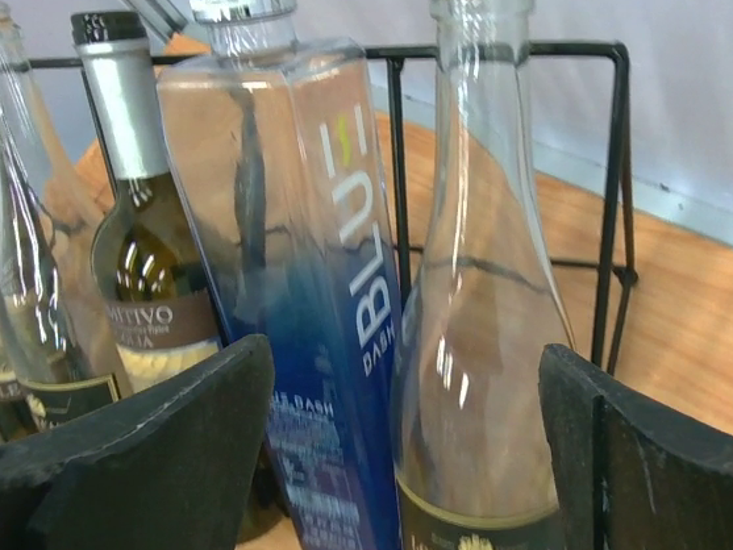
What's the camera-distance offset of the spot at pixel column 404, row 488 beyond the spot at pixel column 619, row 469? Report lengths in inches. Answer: 6.1 inches
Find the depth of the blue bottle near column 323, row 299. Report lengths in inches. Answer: 8.7 inches
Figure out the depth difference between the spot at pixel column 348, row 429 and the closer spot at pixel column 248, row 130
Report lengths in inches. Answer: 1.9 inches
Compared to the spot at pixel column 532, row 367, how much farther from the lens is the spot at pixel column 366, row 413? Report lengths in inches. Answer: 1.5 inches
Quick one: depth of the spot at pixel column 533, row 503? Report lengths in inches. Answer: 8.4 inches
